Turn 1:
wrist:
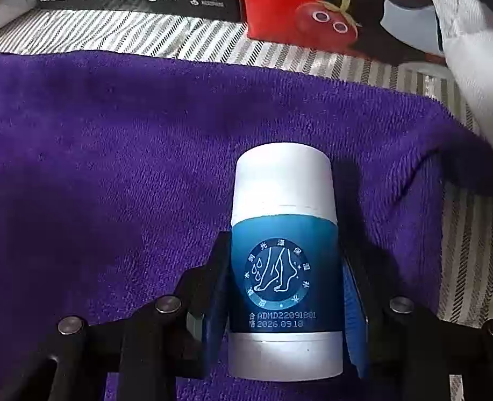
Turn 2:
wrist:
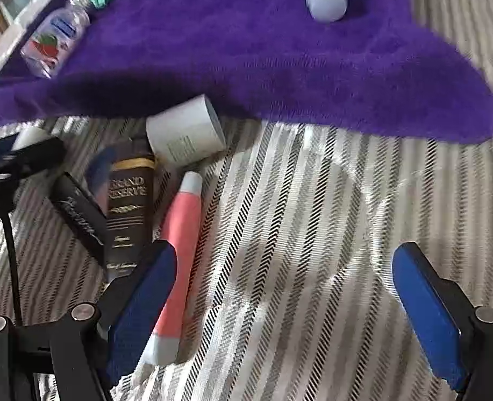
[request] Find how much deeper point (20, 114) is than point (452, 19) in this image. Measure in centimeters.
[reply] 6.6
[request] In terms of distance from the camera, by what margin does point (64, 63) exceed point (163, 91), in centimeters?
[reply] 8.2
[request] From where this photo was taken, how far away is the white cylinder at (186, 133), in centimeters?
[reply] 14.7
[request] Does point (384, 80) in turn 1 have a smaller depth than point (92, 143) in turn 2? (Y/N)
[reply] Y.
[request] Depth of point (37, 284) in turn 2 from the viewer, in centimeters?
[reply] 17.2
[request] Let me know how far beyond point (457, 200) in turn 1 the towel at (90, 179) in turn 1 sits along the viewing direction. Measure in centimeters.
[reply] 2.0
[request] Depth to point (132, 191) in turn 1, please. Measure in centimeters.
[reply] 14.6
